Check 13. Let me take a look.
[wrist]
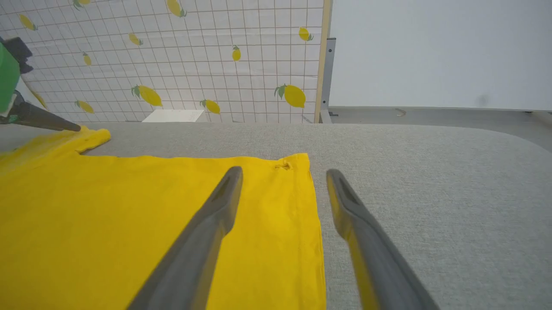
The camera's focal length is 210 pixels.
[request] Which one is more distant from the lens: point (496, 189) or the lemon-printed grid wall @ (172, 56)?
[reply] The more distant is the lemon-printed grid wall @ (172, 56).
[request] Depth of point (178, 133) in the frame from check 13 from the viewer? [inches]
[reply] About 13.1 inches from the camera.
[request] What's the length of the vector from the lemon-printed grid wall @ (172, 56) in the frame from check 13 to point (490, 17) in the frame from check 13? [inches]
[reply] Around 46.1 inches.
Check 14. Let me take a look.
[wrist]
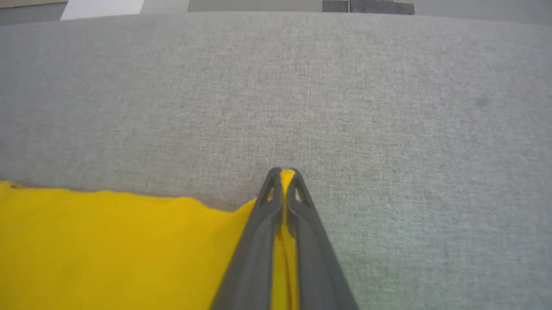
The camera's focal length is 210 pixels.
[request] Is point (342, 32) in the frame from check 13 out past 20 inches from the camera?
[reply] Yep.
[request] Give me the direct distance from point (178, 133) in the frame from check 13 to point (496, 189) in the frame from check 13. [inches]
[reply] About 16.1 inches apart.
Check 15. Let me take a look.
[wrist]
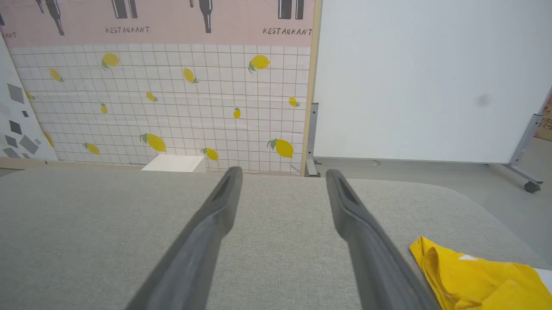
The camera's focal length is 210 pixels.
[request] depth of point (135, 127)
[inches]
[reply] Maybe 37.7 inches.
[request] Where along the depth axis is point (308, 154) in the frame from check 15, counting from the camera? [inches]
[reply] Somewhere near 44.5 inches.
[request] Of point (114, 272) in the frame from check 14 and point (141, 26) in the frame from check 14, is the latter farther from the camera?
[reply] Yep.
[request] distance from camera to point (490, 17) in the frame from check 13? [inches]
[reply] Maybe 28.8 inches.
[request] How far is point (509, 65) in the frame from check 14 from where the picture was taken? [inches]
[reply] I'd estimate 5.1 inches.
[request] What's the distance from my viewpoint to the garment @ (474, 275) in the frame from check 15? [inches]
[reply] Around 9.3 inches.
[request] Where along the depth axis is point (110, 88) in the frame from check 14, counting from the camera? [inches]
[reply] It's about 5.7 inches away.
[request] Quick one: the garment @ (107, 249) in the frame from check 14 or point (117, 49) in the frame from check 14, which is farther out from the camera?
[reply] Farther: point (117, 49) in the frame from check 14
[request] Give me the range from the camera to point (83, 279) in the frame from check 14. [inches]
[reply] Maybe 4.1 inches.
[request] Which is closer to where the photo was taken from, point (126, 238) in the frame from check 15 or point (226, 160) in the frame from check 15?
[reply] Point (126, 238) in the frame from check 15, by the look of it.
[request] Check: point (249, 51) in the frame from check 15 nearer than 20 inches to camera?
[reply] Nope.
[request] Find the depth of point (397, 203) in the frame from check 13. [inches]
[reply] Maybe 8.0 inches.
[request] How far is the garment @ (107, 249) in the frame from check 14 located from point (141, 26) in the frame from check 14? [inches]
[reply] Straight line: 6.5 inches.
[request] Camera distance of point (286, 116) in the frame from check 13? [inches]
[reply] 34.3 inches from the camera.
